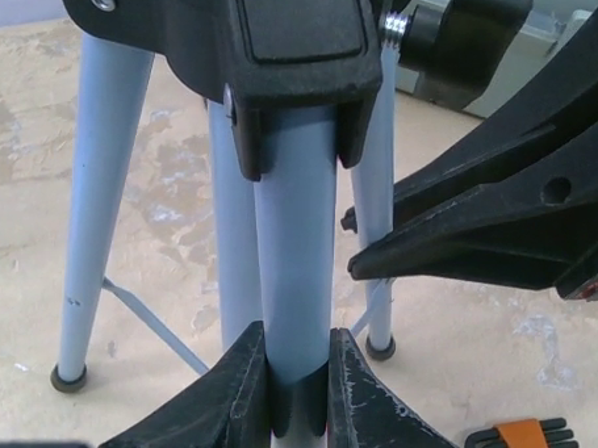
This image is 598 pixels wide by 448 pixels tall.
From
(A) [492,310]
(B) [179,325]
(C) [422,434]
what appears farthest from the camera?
(A) [492,310]

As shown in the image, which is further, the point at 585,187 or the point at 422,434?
the point at 585,187

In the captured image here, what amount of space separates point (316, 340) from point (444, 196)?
103 mm

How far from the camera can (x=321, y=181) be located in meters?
0.098

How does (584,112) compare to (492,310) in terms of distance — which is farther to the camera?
(492,310)

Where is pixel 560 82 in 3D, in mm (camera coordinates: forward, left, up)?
(168, -79, 43)

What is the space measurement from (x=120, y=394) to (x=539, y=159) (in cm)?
28.3

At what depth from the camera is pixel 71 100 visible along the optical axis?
18.94 inches

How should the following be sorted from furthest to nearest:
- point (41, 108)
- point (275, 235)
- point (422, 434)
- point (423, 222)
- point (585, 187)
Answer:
point (41, 108)
point (423, 222)
point (585, 187)
point (275, 235)
point (422, 434)

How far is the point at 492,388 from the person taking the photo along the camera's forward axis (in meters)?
0.374

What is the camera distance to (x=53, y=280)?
38.9 cm

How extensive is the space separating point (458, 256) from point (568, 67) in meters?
0.074

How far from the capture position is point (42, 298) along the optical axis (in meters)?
0.381

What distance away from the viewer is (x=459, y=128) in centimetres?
50.6

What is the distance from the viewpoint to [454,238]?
0.191 meters

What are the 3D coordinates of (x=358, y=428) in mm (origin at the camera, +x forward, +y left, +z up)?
(79, -8, -29)

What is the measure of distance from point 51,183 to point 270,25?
0.397m

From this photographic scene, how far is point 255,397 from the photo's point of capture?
9.8 cm

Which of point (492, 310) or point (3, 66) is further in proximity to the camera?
point (3, 66)

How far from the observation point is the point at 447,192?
0.198 metres

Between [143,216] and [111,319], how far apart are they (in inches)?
3.31

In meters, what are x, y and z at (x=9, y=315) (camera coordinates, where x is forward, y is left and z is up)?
(0.373, 0.186, -0.059)

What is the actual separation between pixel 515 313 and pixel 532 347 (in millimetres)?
28
